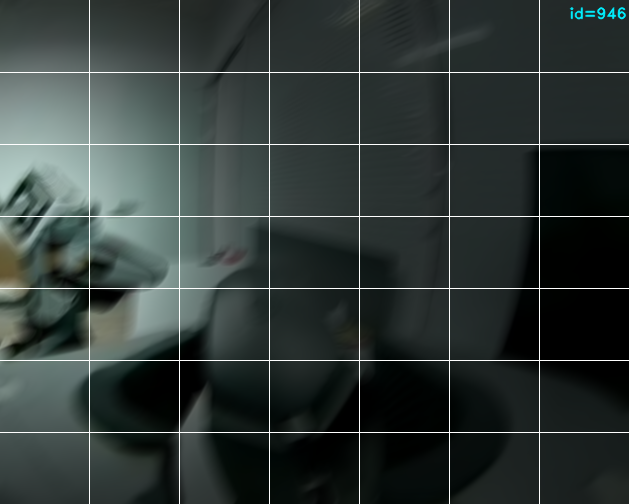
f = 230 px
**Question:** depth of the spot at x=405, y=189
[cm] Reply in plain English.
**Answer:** The depth of the spot at x=405, y=189 is 55 centimetres.

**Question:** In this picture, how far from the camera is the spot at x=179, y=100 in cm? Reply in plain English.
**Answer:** Along the camera's viewing axis, the spot at x=179, y=100 is 181 centimetres out.

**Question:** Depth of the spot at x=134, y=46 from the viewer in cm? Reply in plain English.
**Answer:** From where the picture was taken, the spot at x=134, y=46 is about 135 centimetres away.

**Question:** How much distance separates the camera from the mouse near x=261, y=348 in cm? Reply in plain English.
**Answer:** From the lens, the mouse near x=261, y=348 is about 9 centimetres away.

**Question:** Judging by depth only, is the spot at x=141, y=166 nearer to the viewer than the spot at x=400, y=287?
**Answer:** no

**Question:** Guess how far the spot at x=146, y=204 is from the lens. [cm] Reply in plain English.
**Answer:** The picture puts the spot at x=146, y=204 at a depth of 187 centimetres.

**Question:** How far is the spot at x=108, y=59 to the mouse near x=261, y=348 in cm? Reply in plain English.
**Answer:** In the real scene, the spot at x=108, y=59 and the mouse near x=261, y=348 are separated by 302 centimetres, point to point.

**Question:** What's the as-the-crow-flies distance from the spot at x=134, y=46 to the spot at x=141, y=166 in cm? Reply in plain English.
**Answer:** The distance of the spot at x=134, y=46 from the spot at x=141, y=166 is about 137 centimetres.

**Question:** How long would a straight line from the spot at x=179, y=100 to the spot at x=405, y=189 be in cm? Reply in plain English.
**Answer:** Measured point to point, the spot at x=179, y=100 and the spot at x=405, y=189 are 250 centimetres apart.

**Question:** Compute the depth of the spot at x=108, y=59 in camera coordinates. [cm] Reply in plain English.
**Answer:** The range from the camera to the spot at x=108, y=59 is 124 centimetres.

